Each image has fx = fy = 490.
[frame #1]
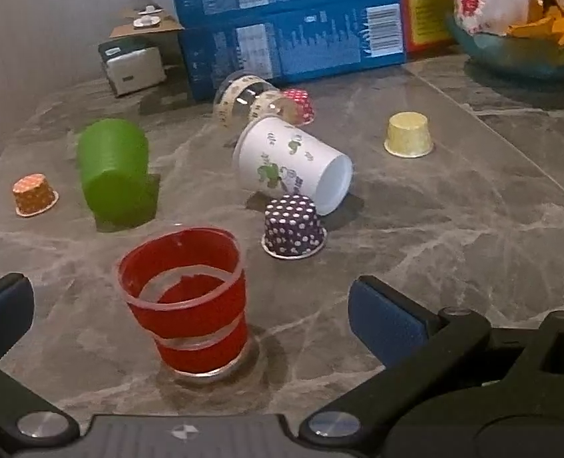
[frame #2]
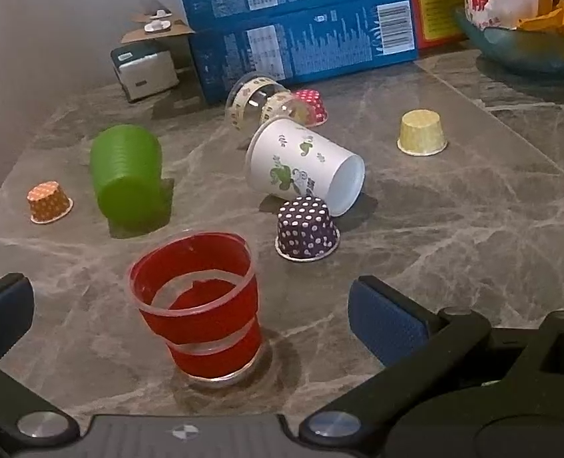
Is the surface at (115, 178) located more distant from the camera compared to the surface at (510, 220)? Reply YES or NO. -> YES
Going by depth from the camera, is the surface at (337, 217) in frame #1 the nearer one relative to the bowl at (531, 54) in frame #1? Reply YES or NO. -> YES
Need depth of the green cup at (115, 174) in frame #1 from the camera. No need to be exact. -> That's 0.41 meters.
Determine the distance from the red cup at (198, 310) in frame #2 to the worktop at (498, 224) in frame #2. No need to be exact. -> They're about 0.24 meters apart.
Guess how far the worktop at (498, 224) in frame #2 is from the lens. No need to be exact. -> Its depth is about 0.36 meters.
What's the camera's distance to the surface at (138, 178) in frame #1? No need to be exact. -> The surface at (138, 178) in frame #1 sits about 0.43 meters away.
